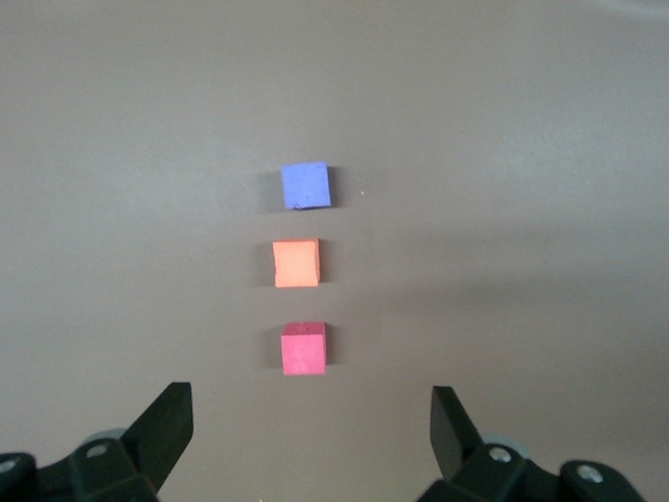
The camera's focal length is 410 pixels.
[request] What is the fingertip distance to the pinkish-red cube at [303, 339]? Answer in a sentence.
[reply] The fingertips are 412 millimeters from the pinkish-red cube at [303, 339].
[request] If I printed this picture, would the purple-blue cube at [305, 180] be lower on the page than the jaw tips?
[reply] No.
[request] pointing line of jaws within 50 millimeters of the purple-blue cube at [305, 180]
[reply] no
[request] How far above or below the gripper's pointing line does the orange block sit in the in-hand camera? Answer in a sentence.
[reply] Offset is 26 millimeters up.
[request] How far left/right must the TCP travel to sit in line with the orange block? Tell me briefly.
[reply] Something like 47 millimeters left.
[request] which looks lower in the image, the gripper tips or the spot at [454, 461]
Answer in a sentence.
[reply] The spot at [454, 461] is lower in the image.
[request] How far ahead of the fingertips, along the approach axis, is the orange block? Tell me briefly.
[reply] 398 millimeters in the pointing direction.
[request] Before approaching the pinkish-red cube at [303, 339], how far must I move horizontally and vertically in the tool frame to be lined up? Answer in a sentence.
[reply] To line the gripper up with the pinkish-red cube at [303, 339] in its own frame, it should move 39 millimeters left and 91 millimeters down.
